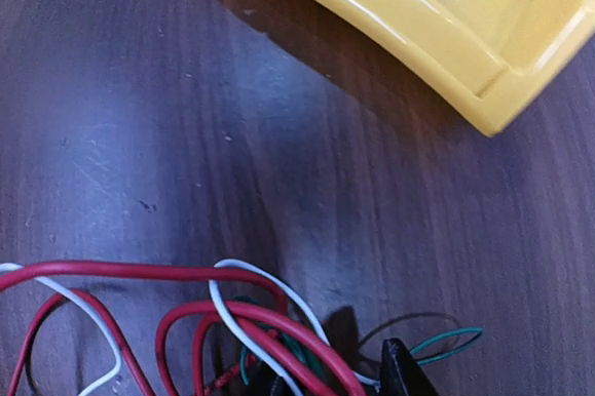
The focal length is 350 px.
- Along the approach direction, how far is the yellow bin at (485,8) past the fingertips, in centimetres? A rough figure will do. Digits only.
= 15
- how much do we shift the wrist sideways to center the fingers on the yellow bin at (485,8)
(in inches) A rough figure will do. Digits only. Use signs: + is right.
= +4
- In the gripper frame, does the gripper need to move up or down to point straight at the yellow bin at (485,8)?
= up
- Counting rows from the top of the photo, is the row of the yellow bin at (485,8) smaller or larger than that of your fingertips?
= smaller
